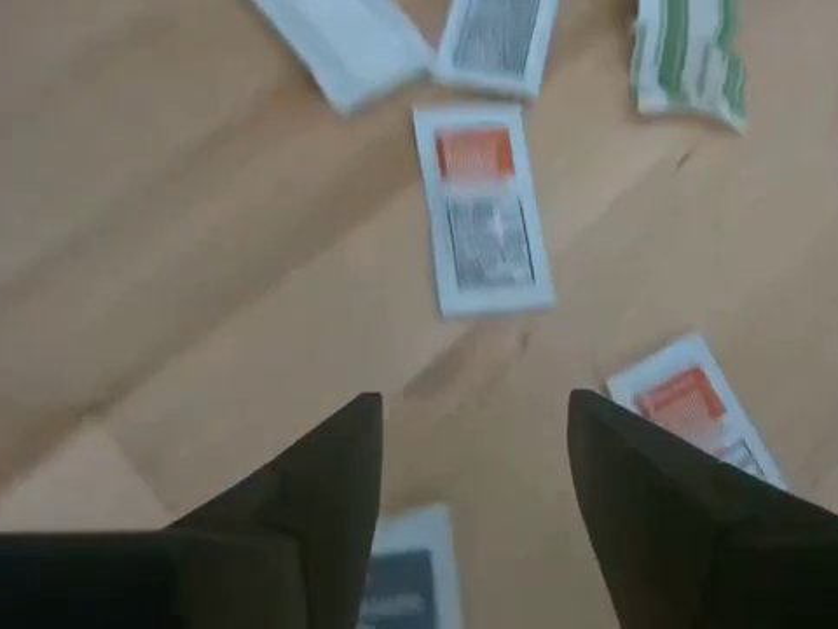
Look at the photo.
The orange-printed packet has a depth from the camera of 157 millimeters.
To grasp the orange-printed packet, the gripper must open about 31 millimeters.
